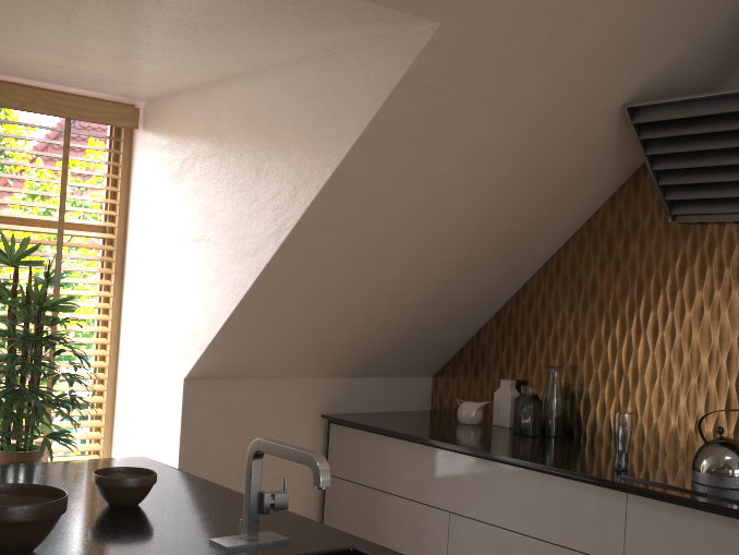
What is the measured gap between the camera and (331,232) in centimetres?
324

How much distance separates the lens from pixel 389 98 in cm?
280

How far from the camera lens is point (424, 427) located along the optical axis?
150 inches

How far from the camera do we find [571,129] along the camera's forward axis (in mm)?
3246

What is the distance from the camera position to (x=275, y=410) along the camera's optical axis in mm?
3922

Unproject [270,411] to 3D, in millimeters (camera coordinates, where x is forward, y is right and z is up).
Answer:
(3910, -396, -540)

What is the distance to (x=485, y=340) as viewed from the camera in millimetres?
4188

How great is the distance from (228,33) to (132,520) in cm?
147

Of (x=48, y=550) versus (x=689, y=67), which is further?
(x=689, y=67)

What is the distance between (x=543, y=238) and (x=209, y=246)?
50.6 inches

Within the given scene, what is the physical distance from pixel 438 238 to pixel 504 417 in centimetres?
90

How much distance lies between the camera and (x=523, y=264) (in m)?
3.89

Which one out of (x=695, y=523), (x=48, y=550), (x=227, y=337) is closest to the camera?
(x=48, y=550)

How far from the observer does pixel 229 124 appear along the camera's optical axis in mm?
3513

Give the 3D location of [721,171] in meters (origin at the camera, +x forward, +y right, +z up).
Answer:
(3.15, 1.16, 0.35)

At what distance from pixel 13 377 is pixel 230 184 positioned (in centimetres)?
98

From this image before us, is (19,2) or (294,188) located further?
(294,188)

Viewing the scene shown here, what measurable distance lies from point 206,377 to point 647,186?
1.82 metres

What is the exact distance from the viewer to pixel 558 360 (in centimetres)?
385

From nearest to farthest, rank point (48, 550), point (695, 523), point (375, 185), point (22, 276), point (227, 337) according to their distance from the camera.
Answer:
1. point (48, 550)
2. point (695, 523)
3. point (375, 185)
4. point (227, 337)
5. point (22, 276)

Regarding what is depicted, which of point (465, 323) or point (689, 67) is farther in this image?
point (465, 323)

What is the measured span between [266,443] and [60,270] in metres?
2.26

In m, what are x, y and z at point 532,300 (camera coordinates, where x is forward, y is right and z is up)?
(3.98, 0.68, -0.09)
